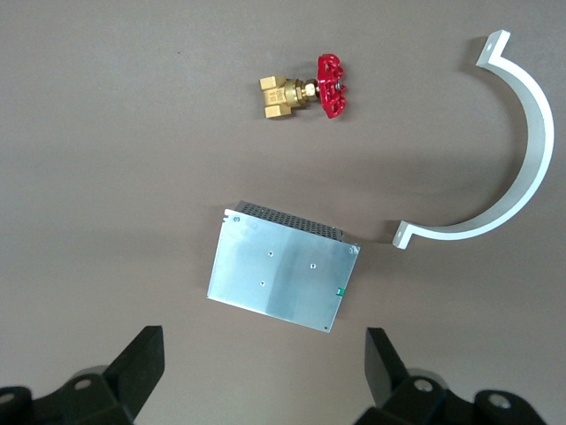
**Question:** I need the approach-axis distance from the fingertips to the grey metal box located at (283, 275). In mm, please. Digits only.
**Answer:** 167

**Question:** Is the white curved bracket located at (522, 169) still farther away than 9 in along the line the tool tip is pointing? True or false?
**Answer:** false

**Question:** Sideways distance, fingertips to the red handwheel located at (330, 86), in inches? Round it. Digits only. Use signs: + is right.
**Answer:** +2

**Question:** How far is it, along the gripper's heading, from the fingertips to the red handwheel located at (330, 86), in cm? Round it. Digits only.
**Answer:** 12

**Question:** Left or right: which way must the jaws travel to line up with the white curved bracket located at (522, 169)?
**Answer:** right

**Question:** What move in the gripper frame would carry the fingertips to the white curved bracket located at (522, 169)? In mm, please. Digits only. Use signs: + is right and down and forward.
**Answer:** (+229, -92, +160)

